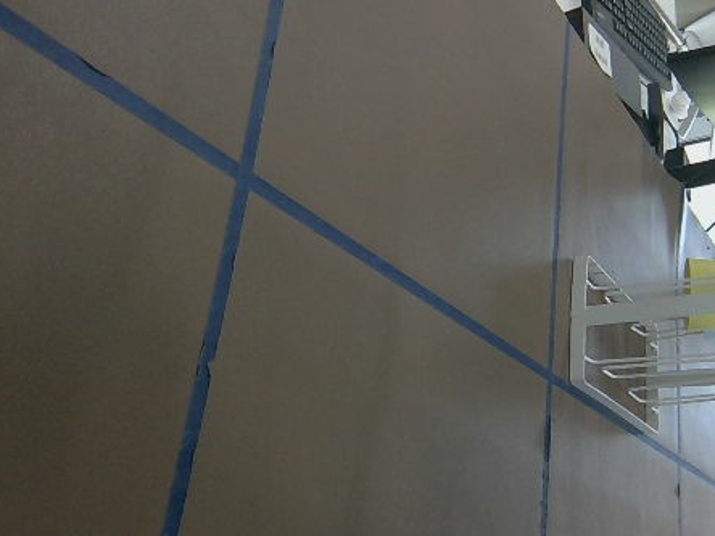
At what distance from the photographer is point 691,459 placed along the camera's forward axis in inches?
39.94

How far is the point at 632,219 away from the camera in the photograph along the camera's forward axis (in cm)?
92.8

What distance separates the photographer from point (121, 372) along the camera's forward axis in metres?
0.318

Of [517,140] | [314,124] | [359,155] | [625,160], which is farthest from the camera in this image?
[625,160]

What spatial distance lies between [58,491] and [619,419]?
65.7cm

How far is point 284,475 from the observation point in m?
0.389

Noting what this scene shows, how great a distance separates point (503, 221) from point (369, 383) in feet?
0.790

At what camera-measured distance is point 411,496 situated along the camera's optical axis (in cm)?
48.0

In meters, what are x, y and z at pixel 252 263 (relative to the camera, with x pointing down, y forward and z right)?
(-0.003, 0.392, -0.055)

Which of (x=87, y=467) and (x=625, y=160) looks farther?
(x=625, y=160)

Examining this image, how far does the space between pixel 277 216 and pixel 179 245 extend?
0.241 ft

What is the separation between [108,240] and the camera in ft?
1.057

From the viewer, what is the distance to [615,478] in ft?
2.543

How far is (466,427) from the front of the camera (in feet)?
1.791

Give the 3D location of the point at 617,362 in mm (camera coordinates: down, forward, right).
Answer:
(103, 816, 280)

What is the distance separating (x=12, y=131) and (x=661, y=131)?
3.887 ft

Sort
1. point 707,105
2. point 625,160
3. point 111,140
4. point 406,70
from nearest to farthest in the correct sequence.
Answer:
point 111,140
point 406,70
point 625,160
point 707,105

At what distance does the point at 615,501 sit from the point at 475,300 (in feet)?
1.082

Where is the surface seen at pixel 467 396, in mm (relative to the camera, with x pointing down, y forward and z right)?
(95, 554, 81)

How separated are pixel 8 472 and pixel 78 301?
72mm

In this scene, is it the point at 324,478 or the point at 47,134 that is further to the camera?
the point at 324,478

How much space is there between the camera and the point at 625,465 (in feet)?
2.645

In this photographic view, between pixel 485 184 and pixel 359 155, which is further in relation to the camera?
pixel 485 184
